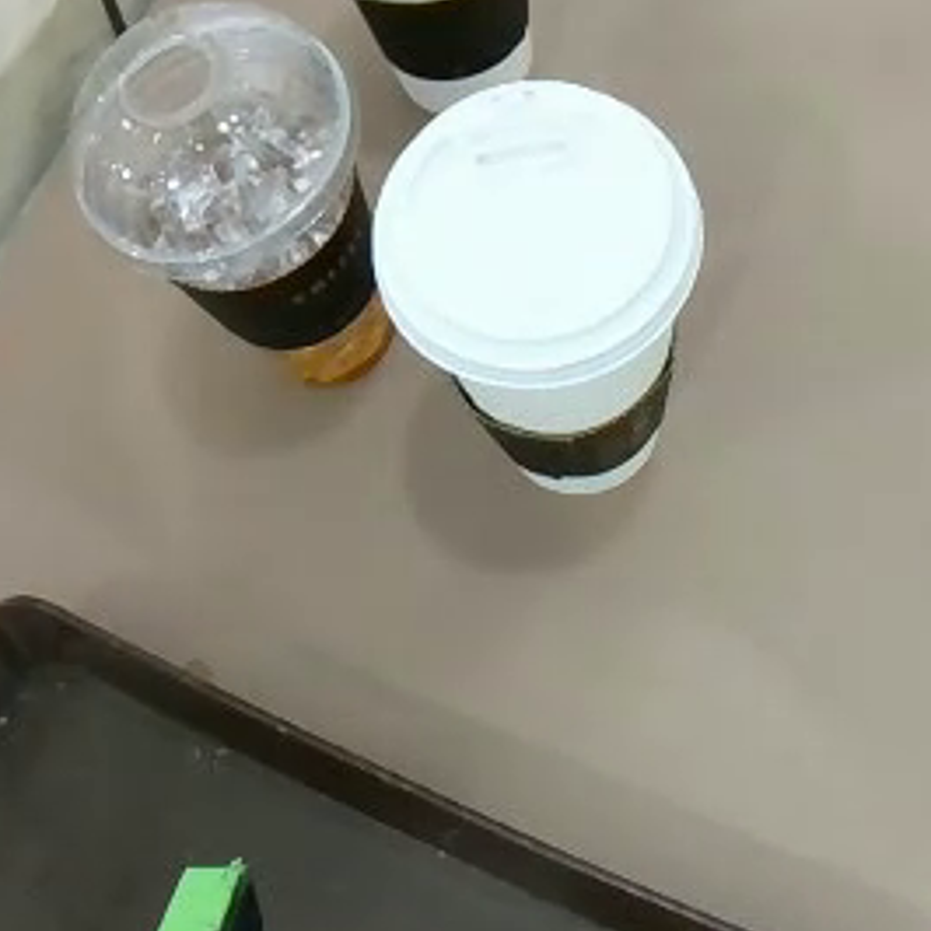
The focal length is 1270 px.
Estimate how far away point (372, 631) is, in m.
0.482
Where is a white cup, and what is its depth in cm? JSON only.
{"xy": [537, 211], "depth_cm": 33.2}
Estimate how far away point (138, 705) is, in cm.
49.0
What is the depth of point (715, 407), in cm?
48.1
